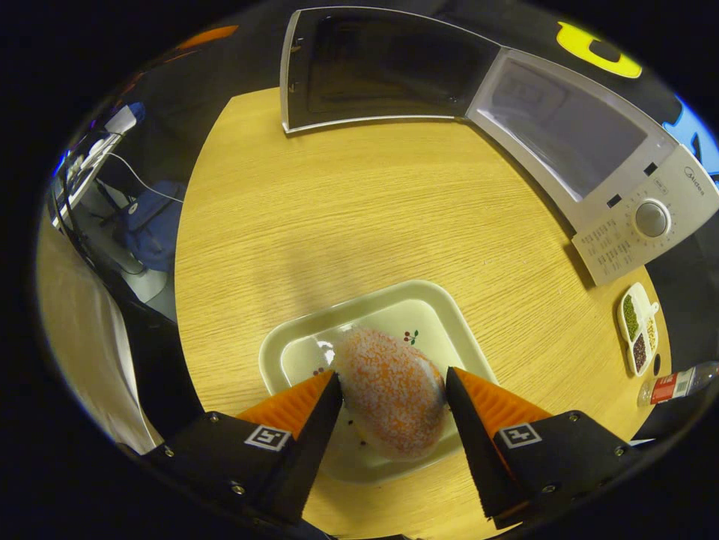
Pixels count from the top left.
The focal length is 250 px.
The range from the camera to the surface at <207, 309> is 16.9 centimeters.
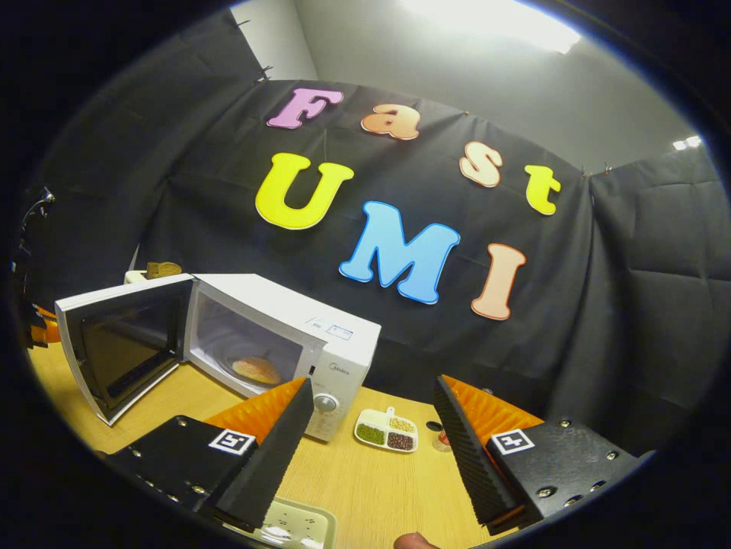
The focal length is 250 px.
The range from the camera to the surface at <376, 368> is 78.9 centimeters.
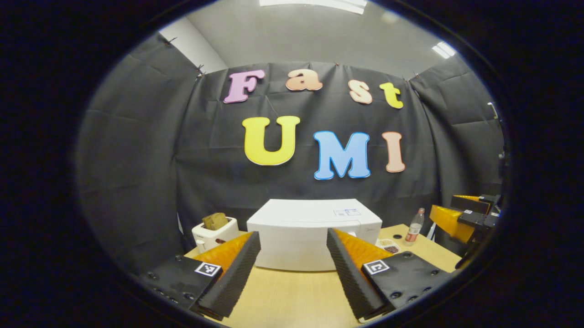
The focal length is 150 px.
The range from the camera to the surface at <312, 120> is 84.4 centimeters.
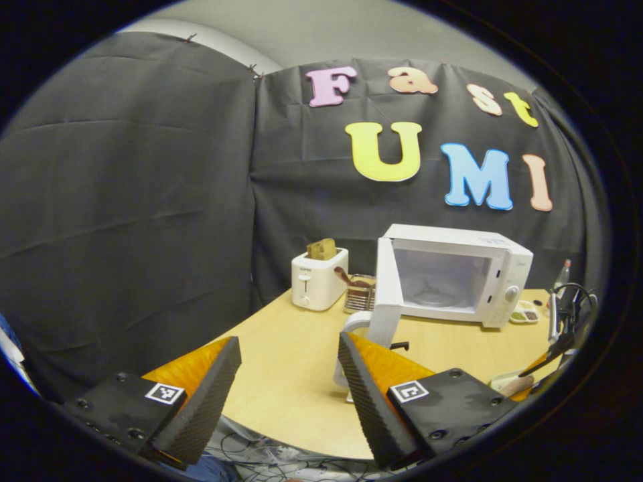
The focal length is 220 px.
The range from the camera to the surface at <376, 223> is 92.5 centimeters.
